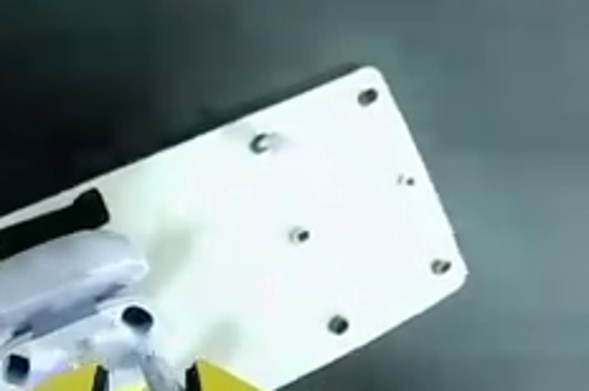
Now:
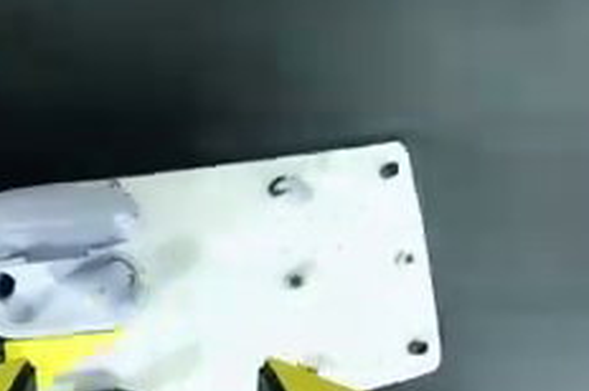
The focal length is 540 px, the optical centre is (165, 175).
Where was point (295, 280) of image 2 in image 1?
[301, 235]
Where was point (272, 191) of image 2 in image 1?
[255, 150]
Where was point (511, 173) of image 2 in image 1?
[488, 70]
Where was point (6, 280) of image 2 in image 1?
[18, 360]
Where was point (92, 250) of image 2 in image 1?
[98, 304]
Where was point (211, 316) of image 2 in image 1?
[225, 292]
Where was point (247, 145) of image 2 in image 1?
[217, 109]
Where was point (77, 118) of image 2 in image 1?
[35, 125]
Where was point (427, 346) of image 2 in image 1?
[449, 263]
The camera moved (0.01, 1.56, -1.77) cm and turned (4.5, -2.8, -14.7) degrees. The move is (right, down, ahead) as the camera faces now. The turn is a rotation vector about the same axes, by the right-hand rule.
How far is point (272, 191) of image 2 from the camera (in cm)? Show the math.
Match in image 1: (255, 150)
Lens distortion: small
With the camera's turn undone = (255, 150) rotated by (-4.5, 2.8, 14.7) degrees = (280, 219)
Parallax in y = 219 - 191 = 28 px
Pixels from centre = 219 - 175 = 44 px
Depth = (focal length * move down - pixels from centre * move ahead) / parallax = (540 * 1.56 - 44 * (-1.77)) / 28 = (842.4 - (-77.88)) / 28 = 920.28 / 28 = 32.9 cm
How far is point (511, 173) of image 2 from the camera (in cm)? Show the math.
Match in image 1: (488, 70)
Lens distortion: too large to triangulate
Depth ~ 35.6 cm
